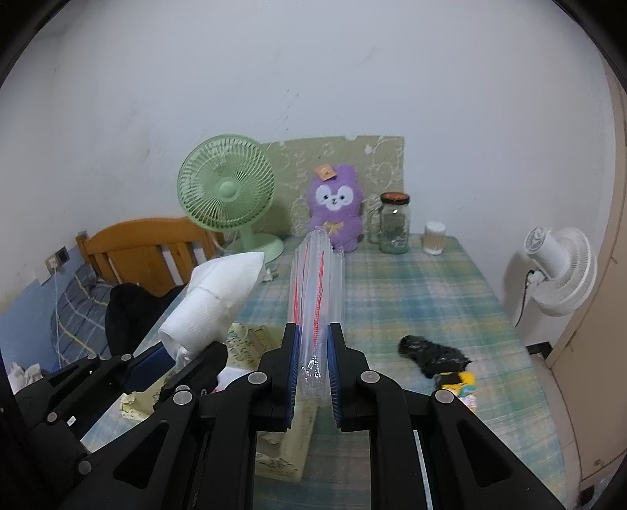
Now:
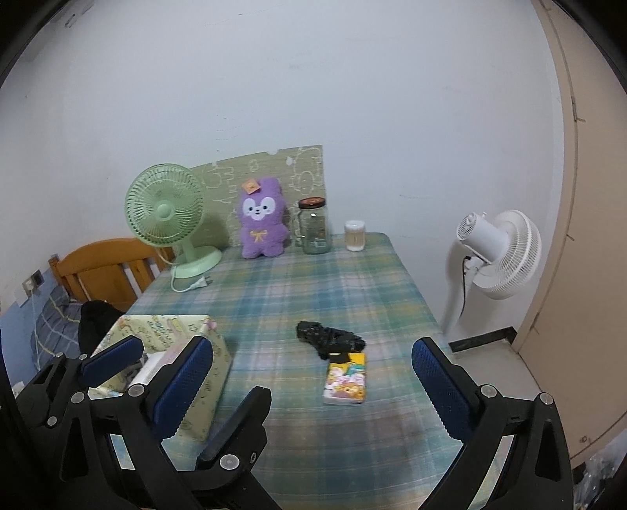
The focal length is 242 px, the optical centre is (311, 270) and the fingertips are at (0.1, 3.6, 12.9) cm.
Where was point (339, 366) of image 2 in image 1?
[452, 387]
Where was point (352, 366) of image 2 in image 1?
[465, 387]
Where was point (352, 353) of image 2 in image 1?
[462, 373]
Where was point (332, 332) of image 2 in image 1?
[439, 349]
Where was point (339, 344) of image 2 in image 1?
[448, 363]
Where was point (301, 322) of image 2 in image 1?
[407, 336]
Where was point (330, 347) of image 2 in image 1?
[439, 365]
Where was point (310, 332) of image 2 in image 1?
[420, 349]
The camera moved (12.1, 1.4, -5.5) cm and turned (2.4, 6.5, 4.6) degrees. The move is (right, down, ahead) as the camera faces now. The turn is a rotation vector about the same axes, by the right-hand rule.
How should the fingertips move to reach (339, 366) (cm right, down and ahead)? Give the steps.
In image 1: (452, 387)
Lens distortion: too large to triangulate
Depth ≈ 30.6 cm
Right of the camera ≈ 3.7 cm
Down from the camera ≈ 12.9 cm
Offset = (right, down, depth) - fingertips = (3.7, 12.9, 30.6) - (0.1, 3.6, 12.9) = (3.6, 9.3, 17.7) cm
Would the fingertips close on that exact spot? no
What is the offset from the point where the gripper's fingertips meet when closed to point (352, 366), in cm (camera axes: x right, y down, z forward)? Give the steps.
In image 1: (465, 387)
Lens distortion: too large to triangulate
Depth ≈ 30.0 cm
Right of the camera ≈ 5.5 cm
Down from the camera ≈ 12.7 cm
Offset = (right, down, depth) - fingertips = (5.5, 12.7, 30.0) - (0.1, 3.6, 12.9) = (5.4, 9.1, 17.1) cm
Would the fingertips close on that exact spot? no
